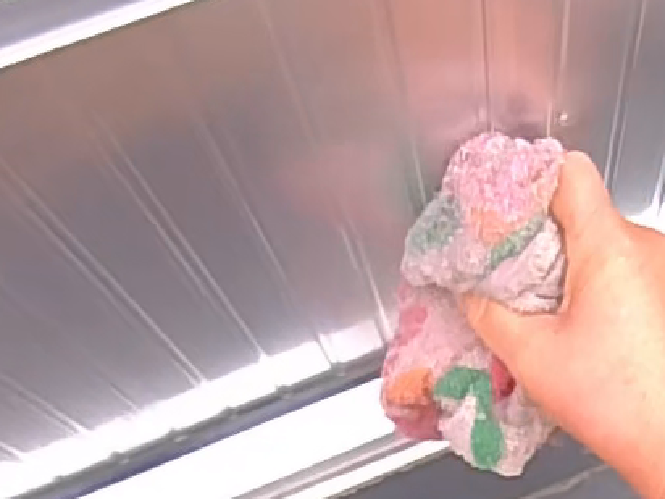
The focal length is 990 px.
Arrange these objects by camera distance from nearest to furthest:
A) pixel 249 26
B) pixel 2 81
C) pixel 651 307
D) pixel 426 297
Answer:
pixel 651 307 → pixel 426 297 → pixel 2 81 → pixel 249 26

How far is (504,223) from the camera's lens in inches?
13.38

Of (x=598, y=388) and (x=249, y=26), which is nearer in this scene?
(x=598, y=388)

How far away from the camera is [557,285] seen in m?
0.351

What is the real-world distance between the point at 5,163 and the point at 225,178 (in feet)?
0.631

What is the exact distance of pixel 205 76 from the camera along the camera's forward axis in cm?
89.0

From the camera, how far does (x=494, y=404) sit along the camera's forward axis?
367 mm

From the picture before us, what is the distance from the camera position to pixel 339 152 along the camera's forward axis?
943 millimetres

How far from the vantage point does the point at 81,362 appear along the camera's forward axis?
3.007 feet

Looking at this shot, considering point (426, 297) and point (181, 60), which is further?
point (181, 60)

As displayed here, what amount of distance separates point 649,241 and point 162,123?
0.620 metres

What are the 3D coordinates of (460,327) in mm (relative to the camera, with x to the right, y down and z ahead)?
(50, 30, 383)

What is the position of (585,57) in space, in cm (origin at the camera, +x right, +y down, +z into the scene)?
(16.2, -12.4, 61.8)

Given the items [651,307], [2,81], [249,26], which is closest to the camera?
[651,307]

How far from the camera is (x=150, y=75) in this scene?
86.9 centimetres

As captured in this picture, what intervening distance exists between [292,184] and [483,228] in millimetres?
619

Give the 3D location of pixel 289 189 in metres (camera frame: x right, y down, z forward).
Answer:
(-0.040, -0.057, 0.953)

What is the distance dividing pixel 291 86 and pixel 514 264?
0.596 meters

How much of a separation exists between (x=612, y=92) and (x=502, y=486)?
10.61 inches

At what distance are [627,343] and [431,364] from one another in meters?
0.086

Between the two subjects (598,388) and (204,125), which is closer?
(598,388)

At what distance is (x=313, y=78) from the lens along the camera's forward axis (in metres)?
0.909

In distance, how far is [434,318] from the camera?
1.282ft
